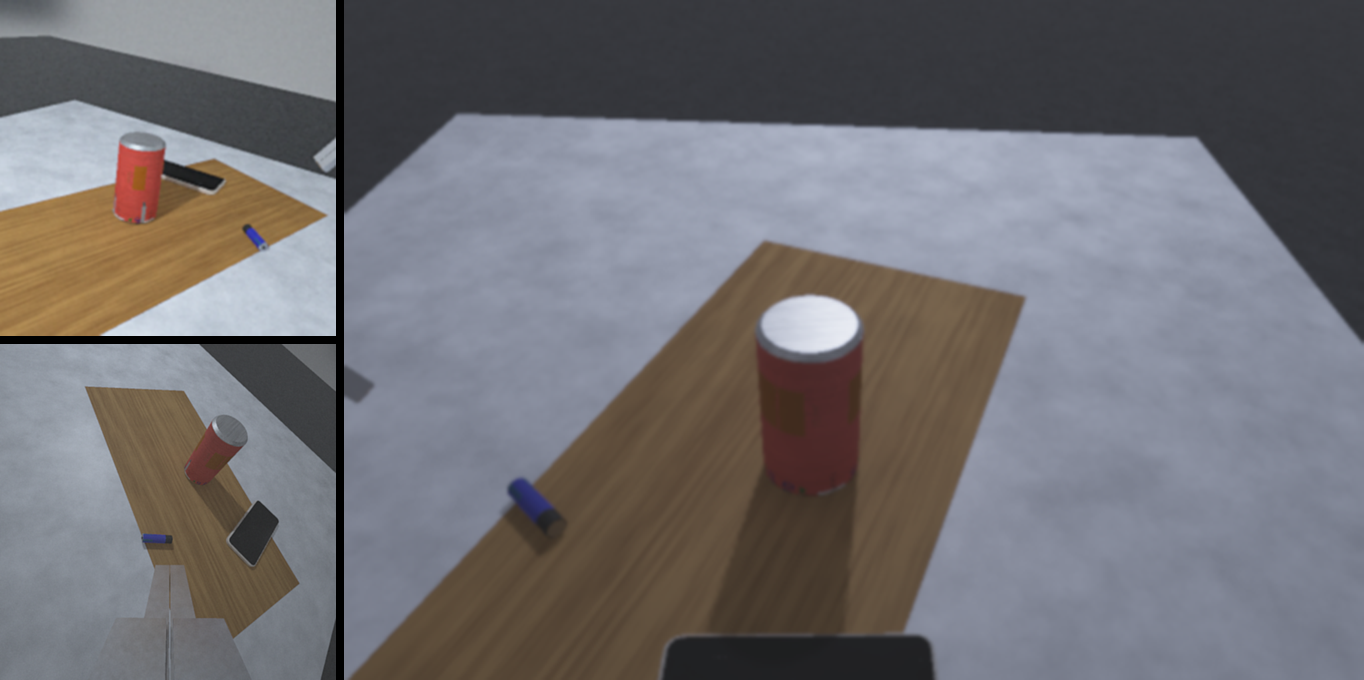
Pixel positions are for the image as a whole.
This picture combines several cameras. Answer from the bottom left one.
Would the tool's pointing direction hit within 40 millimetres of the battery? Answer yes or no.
yes
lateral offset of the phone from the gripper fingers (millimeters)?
171 to the right
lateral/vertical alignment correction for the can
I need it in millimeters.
74 to the right, 141 up
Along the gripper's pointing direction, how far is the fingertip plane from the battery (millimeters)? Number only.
128
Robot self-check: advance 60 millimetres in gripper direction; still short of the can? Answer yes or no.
yes
